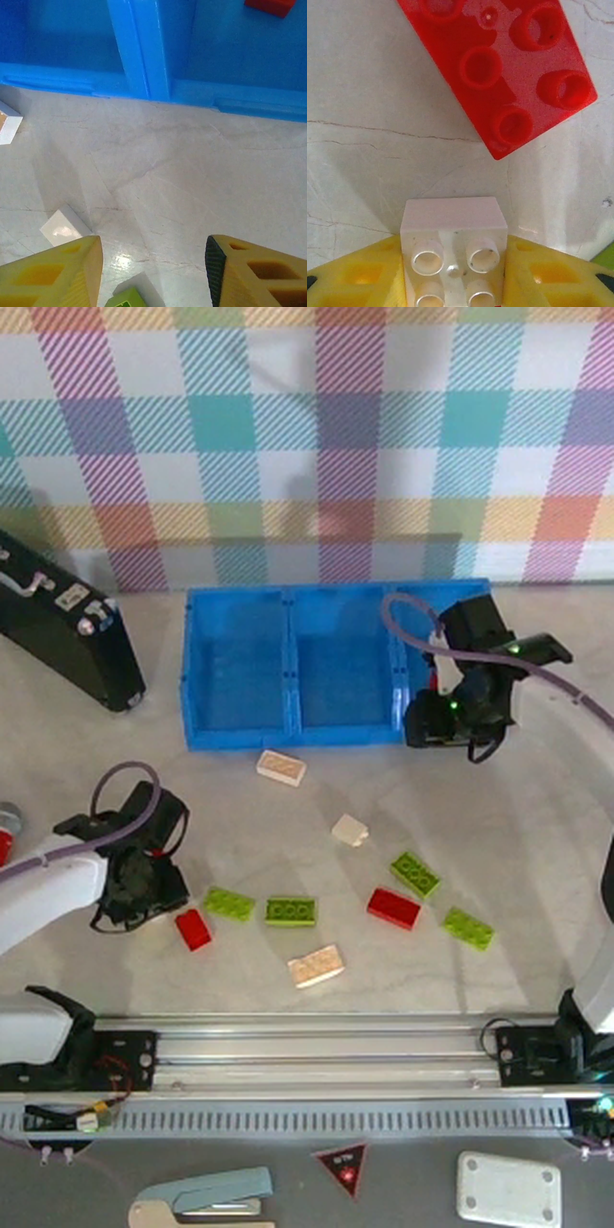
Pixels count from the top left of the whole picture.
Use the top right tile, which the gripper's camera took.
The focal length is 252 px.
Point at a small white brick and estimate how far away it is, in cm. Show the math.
Location: (453, 246)
Edge pixels: (402, 251), (505, 251)
Apparent span = 505 - 402 = 103 px
Actual span ≈ 3.1 cm
Distance = focal length · actual span / apparent span = 252 · 3.1 / 103 = 7.6 cm
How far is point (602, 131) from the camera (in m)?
0.088
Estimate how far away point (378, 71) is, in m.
0.075
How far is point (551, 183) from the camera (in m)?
0.093
